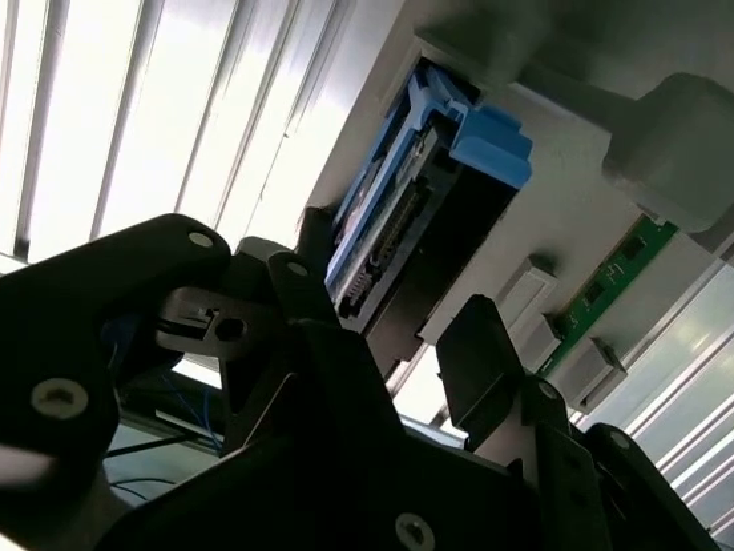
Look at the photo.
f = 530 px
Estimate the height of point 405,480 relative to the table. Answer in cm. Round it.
22cm
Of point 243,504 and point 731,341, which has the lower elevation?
Point 731,341
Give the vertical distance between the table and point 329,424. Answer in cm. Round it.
21cm
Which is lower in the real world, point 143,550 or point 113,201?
Point 113,201
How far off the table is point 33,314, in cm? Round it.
21cm
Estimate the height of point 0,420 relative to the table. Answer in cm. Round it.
23cm
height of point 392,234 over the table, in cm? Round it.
15cm
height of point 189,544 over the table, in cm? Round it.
23cm
